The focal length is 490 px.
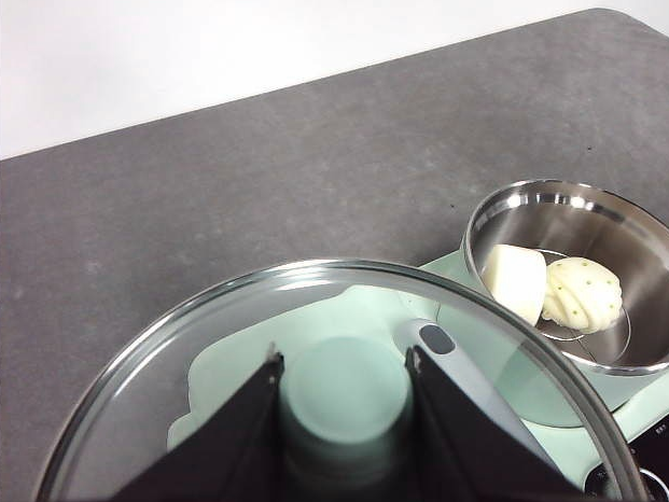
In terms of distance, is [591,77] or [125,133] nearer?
[125,133]

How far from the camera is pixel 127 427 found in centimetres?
15.4

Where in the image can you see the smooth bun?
[514,281]

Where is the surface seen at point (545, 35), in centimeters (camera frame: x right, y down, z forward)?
(35.0, -35.9, 80.7)

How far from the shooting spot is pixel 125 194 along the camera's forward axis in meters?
0.53

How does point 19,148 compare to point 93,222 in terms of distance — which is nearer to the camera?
point 93,222

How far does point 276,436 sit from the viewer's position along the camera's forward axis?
0.11 metres

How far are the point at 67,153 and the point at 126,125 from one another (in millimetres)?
76

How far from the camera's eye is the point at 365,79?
702 mm

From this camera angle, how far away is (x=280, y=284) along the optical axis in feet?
0.61

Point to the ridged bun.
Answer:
(580, 294)

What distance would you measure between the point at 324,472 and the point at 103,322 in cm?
38.9

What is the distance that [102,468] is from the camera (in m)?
0.14

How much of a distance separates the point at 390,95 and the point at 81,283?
1.488 feet

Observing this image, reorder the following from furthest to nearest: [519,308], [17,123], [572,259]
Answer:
[17,123] > [572,259] > [519,308]

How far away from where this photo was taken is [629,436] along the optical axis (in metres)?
0.33

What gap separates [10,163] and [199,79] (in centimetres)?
23.3

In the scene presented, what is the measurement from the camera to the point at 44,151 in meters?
0.57

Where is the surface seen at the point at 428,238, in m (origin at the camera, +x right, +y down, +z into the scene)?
(0.099, -0.013, 0.514)
